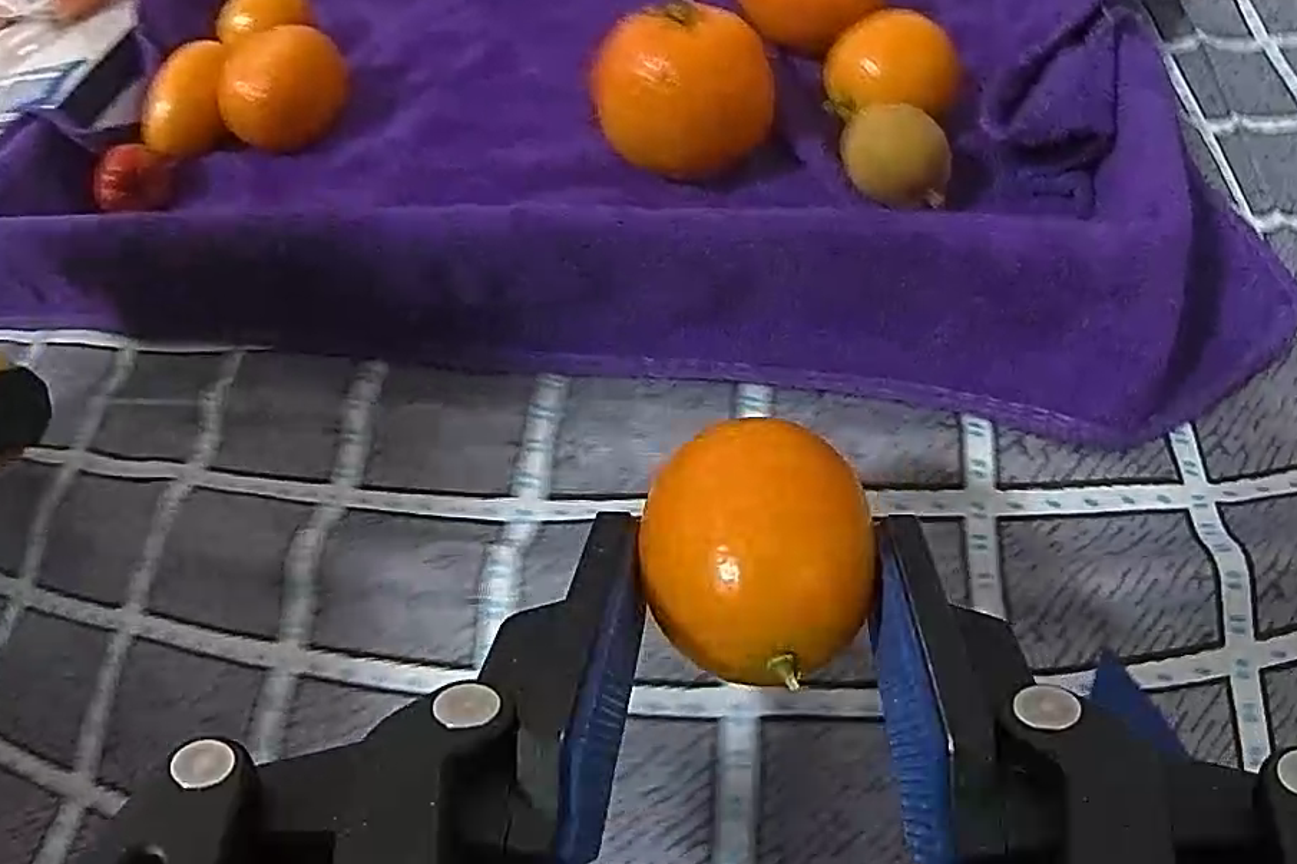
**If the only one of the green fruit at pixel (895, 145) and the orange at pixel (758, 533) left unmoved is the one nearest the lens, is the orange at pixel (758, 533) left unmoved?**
Yes.

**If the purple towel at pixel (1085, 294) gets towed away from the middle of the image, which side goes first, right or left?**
Right.

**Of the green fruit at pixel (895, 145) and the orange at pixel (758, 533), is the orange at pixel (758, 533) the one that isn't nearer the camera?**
No.

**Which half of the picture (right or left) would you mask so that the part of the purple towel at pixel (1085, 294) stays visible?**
Left.

